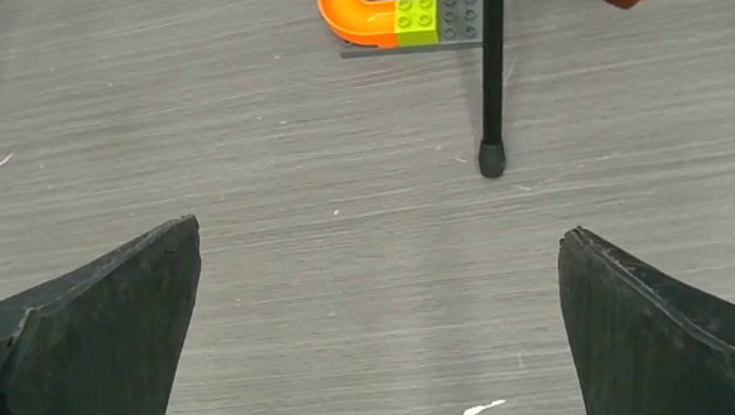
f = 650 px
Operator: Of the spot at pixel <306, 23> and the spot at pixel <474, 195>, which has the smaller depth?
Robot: spot at pixel <474, 195>
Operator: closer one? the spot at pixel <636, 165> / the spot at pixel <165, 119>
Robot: spot at pixel <636, 165>
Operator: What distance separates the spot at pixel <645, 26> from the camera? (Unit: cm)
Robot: 46.4
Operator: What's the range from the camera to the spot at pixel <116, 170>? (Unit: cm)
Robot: 53.1
